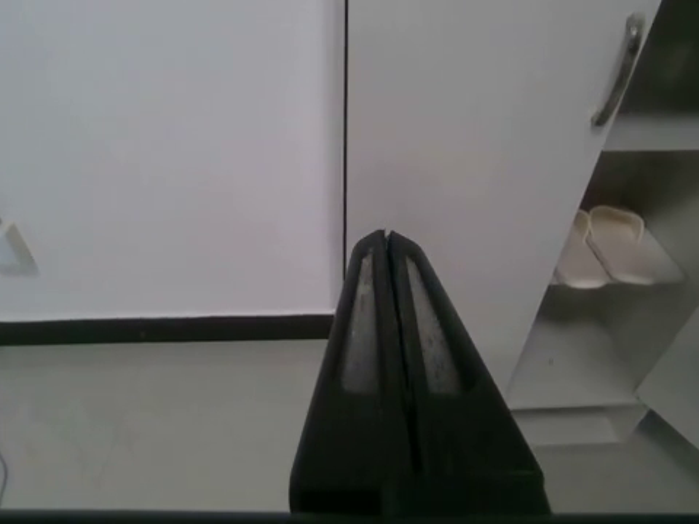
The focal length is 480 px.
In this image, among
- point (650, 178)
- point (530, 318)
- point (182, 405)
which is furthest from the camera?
point (182, 405)

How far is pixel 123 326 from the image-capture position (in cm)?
111.0

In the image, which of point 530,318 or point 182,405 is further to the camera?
point 182,405

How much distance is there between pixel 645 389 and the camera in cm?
86.8

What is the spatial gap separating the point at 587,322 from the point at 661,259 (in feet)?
0.838

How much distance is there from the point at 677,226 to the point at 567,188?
1.266ft

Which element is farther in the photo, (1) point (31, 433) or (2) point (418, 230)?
(1) point (31, 433)

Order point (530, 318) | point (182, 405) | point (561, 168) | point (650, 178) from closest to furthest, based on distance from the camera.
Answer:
point (561, 168) → point (530, 318) → point (650, 178) → point (182, 405)

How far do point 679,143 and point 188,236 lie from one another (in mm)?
840

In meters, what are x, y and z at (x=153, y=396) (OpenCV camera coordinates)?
(-0.438, 0.301, 1.056)

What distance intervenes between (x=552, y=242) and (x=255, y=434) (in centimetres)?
71.7

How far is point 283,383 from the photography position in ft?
3.559

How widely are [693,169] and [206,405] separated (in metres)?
1.027

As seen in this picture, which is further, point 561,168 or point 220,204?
point 220,204

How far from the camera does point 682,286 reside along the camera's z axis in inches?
31.27

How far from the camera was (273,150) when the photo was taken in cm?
85.3

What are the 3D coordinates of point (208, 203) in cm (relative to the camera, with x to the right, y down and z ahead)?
(-27.0, -11.3, 91.7)

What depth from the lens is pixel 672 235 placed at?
81.6 cm

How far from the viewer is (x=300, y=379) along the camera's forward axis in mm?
1096

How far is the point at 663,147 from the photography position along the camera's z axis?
62.1 centimetres

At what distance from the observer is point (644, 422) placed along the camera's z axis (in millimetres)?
1052

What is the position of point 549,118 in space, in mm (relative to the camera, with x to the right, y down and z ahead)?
(208, -149, 497)

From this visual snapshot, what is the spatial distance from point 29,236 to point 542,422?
1.129m
